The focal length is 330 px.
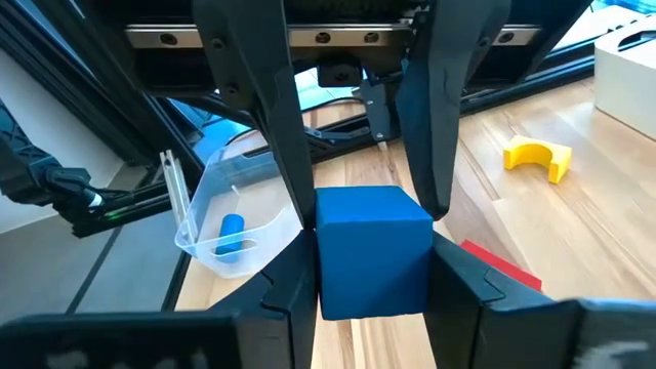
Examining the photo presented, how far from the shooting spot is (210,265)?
0.397 meters

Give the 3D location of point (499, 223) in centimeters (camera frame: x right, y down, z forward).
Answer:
(17.5, 4.1, 35.1)

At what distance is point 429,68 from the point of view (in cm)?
9.7

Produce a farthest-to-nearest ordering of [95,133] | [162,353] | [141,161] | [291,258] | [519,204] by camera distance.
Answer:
[141,161], [95,133], [519,204], [291,258], [162,353]

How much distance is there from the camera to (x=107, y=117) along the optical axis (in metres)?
2.445

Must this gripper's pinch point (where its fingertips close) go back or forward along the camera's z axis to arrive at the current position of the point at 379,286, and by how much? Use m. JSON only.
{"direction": "back", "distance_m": 0.020}

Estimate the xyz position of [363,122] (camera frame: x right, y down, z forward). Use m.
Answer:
(0.047, -0.105, 0.553)

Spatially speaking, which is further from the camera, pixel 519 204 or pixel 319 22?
pixel 519 204

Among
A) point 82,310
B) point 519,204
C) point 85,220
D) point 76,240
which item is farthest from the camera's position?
point 76,240

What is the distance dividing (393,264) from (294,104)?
55 mm

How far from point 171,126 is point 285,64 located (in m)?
0.455

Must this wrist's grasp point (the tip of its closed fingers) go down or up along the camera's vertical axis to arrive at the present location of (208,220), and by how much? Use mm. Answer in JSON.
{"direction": "down", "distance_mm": 33}

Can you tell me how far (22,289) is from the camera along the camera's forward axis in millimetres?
2079

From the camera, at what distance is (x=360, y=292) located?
9.0 centimetres

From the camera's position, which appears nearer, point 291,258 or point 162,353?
point 162,353

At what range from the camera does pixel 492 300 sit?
0.061 m

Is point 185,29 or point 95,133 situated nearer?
point 185,29

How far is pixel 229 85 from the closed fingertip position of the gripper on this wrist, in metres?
0.075

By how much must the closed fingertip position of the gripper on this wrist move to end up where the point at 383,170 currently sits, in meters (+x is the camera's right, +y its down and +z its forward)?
(0.059, -0.040, 0.365)

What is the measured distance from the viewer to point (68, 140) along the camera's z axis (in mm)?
2516

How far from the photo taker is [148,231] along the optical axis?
209.9 cm

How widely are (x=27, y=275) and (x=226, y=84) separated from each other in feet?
9.667

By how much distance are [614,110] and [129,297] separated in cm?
201.7

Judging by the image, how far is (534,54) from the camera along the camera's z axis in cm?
13.3

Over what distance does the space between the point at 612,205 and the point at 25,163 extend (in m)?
0.750

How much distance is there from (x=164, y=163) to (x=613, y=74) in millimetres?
604

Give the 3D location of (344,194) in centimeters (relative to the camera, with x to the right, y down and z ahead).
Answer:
(0.3, 0.3, 10.9)
